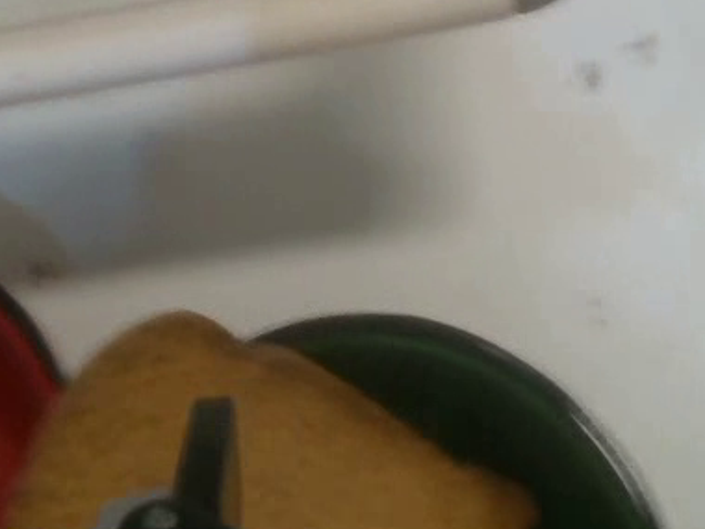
distance from camera to the point at (679,464) (inches) = 13.8
distance from camera to the point at (39,498) (inches) = 10.5
distance from camera to the point at (527,45) (inches) = 15.3
distance from camera to the point at (409,218) (inches) = 14.9
distance from camera to the point at (396,199) (inches) = 15.0
